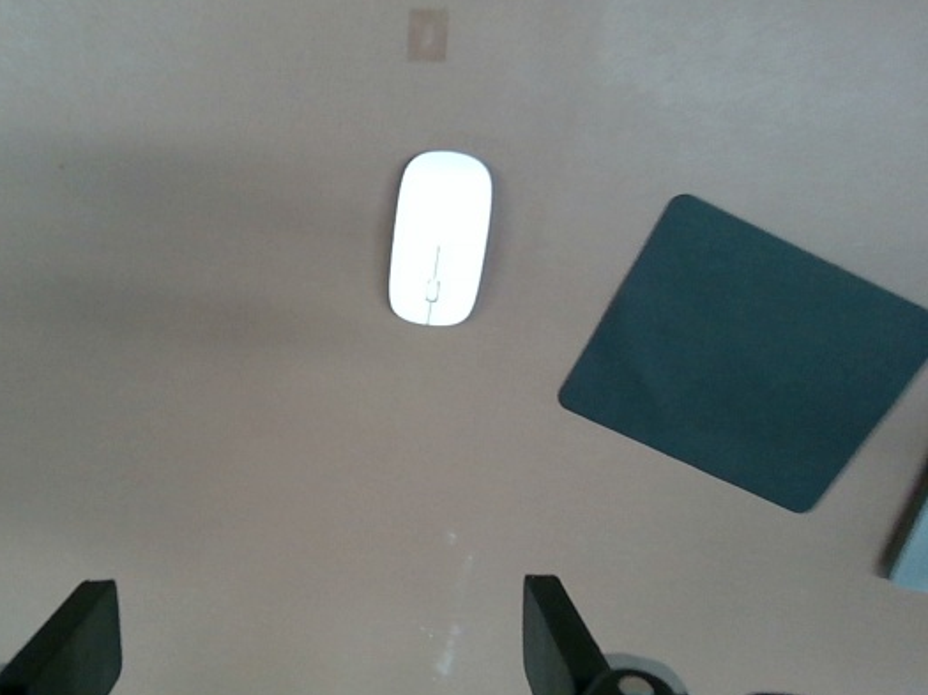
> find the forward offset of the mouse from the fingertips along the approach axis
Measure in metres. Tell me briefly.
Approx. 0.277 m.
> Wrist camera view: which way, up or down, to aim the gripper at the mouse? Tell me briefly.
Up, in the camera frame.
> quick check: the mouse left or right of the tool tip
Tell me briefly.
For the mouse, it's right.
